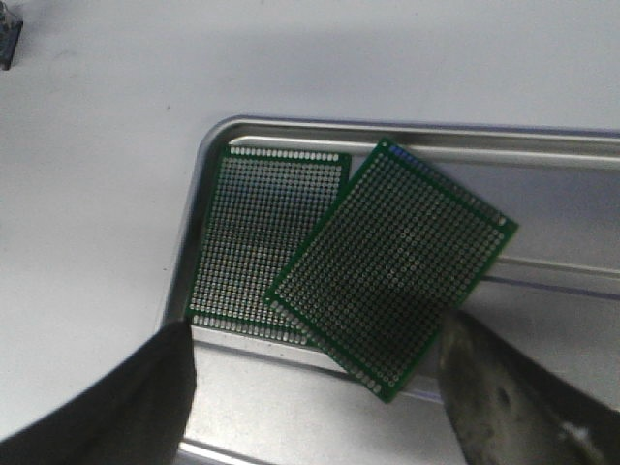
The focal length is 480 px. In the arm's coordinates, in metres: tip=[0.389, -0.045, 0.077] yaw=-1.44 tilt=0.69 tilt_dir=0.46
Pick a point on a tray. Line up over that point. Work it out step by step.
Tray: at (274, 402)
Going straight down, the gripper lands at: (364, 355)
Gap right in the picture ≈ -0.036 m
Gap up in the picture ≈ -0.016 m
Picture right, in the arm's axes = (cos(yaw), sin(yaw)) = (cos(-1.44), sin(-1.44)) = (0.130, -0.991)
Picture up, in the arm's axes = (-sin(yaw), cos(yaw)) = (0.991, 0.130)
Move = gap right * picture right + gap up * picture up = -0.036 * (0.130, -0.991) + (-0.016) * (0.991, 0.130) = (-0.021, 0.034) m
Goal = tip + move = (0.389, -0.045) + (-0.021, 0.034) = (0.368, -0.011) m
Distance to move = sqrt((-0.021)^2 + 0.034^2) = 0.040 m
Already lined up (within 0.02 m)? 0.040 >= 0.02, so no
